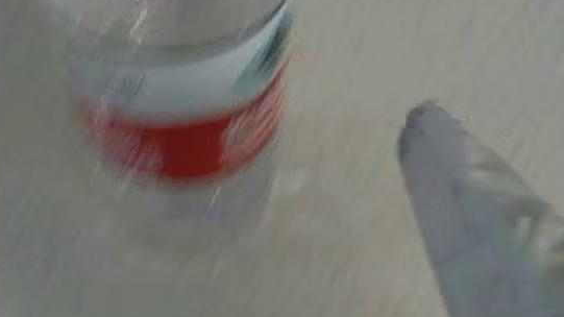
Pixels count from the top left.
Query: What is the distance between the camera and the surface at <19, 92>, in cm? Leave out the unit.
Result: 28.4
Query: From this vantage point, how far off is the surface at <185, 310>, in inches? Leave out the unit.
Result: 9.4
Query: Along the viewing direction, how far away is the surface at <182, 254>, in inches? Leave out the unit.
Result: 9.9
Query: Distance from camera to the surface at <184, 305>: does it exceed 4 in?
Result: yes
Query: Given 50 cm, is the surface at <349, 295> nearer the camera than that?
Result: yes
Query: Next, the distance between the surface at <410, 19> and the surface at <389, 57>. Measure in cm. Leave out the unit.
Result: 2.4
